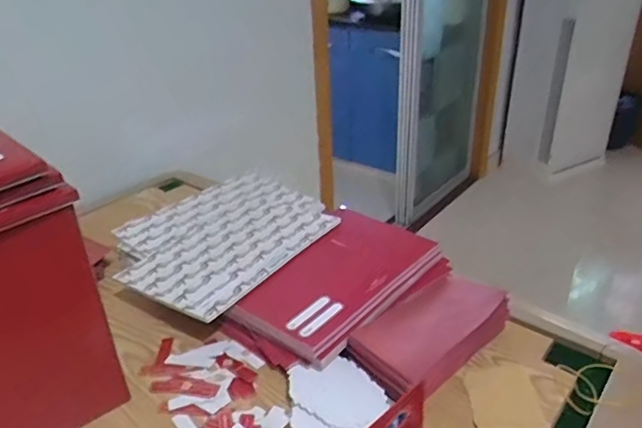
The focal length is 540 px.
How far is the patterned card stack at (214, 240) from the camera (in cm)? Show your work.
Endpoints: (114, 279), (340, 219)
Real size: about 32.3 cm
Apparent size = sqrt((340 - 114)^2 + (279 - 219)^2) = 234 px
Depth = focal length * real size / apparent size = 540 * 32.3 / 234 = 74.5 cm
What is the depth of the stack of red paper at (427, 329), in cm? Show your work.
Endpoints: (388, 393), (503, 290)
Real size: about 17.4 cm
Apparent size = sqrt((503 - 388)^2 + (393 - 290)^2) = 154 px
Depth = focal length * real size / apparent size = 540 * 17.4 / 154 = 61.0 cm
